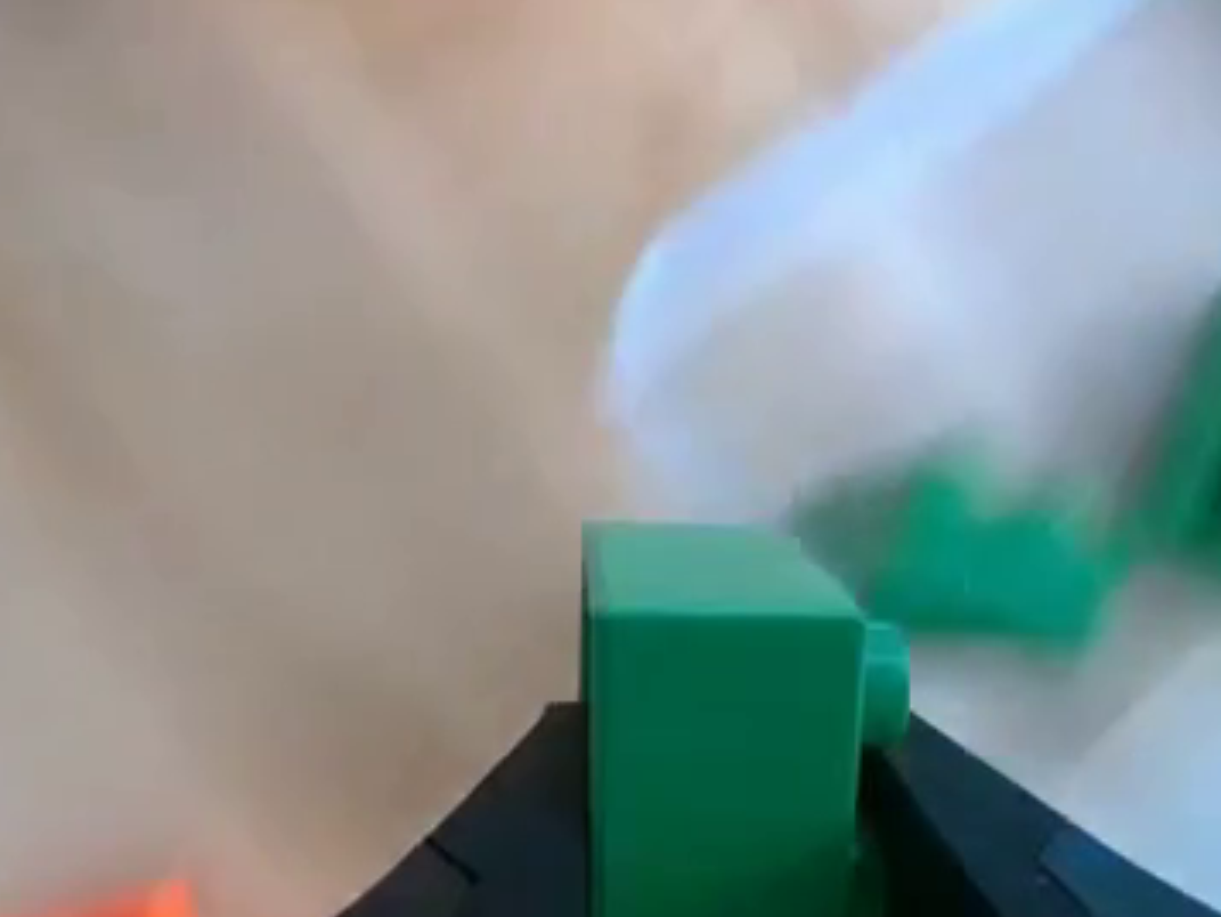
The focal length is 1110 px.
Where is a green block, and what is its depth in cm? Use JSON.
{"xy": [730, 641], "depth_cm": 7.6}
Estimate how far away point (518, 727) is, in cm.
19.9
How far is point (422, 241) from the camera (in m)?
0.201
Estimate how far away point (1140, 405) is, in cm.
21.7
